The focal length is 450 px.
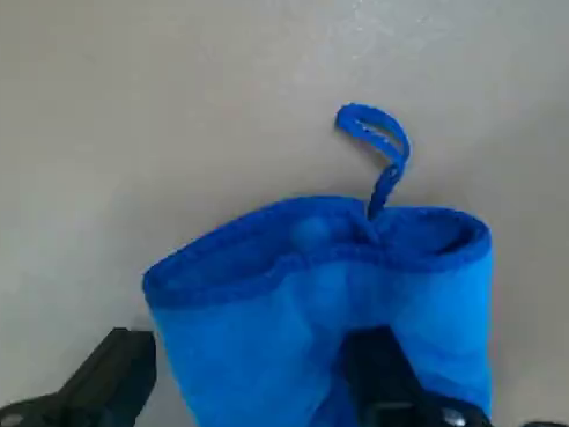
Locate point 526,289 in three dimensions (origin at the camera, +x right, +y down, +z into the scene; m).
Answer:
(0.087, 0.027, 0.161)

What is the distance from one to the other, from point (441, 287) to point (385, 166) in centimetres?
4.9

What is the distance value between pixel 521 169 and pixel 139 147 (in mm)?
135

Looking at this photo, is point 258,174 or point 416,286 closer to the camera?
point 416,286

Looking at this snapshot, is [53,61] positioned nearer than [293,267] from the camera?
No

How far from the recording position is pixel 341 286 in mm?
133

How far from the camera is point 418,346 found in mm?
132

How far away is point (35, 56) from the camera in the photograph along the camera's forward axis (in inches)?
6.24

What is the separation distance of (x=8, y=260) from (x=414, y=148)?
159mm

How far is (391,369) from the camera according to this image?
11.0 centimetres

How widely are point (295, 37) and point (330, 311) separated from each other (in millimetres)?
92

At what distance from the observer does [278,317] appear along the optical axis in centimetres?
13.1

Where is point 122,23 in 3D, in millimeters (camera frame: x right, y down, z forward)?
(-57, -67, 155)

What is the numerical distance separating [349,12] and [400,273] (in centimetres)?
8.9

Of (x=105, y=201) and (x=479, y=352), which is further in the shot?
(x=105, y=201)

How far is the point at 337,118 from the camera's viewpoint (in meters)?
0.155

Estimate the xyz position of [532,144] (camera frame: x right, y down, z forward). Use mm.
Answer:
(85, -24, 152)

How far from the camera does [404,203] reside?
15.9cm

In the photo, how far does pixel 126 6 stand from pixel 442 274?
0.449ft

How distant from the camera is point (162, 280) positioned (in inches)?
5.55

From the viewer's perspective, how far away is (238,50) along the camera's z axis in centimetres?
15.3
